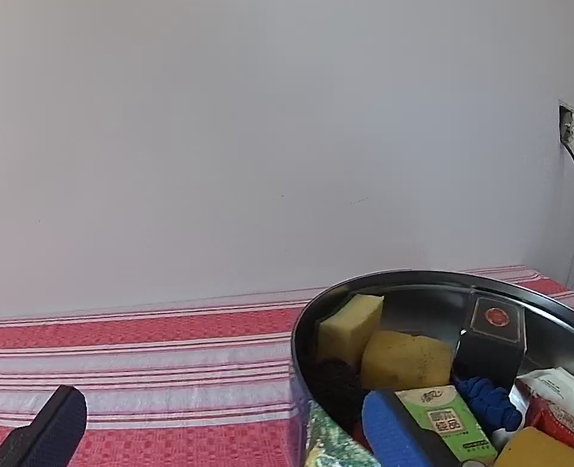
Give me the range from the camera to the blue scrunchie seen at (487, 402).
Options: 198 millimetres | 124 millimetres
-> 198 millimetres
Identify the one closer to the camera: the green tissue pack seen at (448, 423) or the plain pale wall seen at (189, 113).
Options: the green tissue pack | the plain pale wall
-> the green tissue pack
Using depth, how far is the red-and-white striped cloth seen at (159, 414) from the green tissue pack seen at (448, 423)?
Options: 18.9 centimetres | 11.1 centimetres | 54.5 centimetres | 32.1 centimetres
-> 18.9 centimetres
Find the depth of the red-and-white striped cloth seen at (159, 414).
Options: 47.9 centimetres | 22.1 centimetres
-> 22.1 centimetres
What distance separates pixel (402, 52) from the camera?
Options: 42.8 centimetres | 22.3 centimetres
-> 42.8 centimetres
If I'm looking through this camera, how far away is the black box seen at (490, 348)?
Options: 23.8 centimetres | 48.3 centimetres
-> 23.8 centimetres
